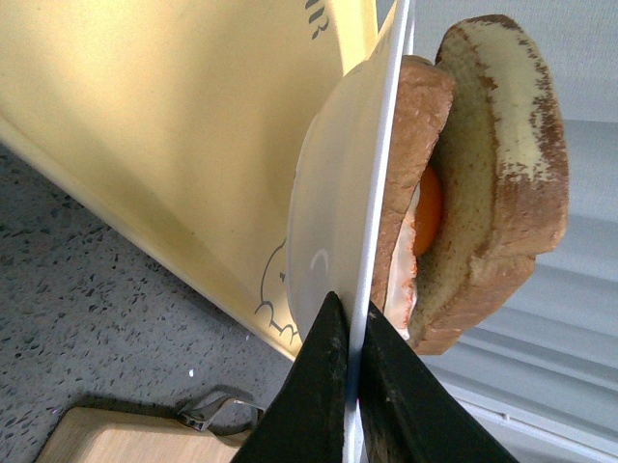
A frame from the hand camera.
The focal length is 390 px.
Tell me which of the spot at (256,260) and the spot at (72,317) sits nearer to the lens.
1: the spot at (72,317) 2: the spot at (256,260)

1

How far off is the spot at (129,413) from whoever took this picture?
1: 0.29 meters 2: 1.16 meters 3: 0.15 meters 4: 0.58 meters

3

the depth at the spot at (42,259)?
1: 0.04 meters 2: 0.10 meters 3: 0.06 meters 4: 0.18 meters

2

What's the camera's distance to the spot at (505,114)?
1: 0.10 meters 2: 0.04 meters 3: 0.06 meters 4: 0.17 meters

1

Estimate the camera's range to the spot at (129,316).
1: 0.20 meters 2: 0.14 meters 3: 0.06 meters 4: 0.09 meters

2

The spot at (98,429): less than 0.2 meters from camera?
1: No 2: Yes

2

